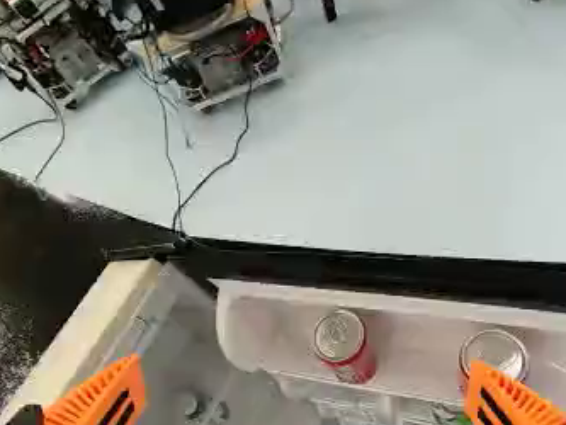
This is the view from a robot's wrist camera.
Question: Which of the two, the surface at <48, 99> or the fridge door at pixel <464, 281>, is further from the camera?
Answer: surface at <48, 99>

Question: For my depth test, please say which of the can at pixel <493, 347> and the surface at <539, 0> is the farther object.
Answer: surface at <539, 0>

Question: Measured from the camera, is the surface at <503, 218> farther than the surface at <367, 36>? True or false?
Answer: False.

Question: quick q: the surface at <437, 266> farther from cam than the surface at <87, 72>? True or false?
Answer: False.

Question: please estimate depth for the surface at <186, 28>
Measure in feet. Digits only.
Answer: 5.1

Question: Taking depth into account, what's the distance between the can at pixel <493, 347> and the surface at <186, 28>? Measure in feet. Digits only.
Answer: 5.0

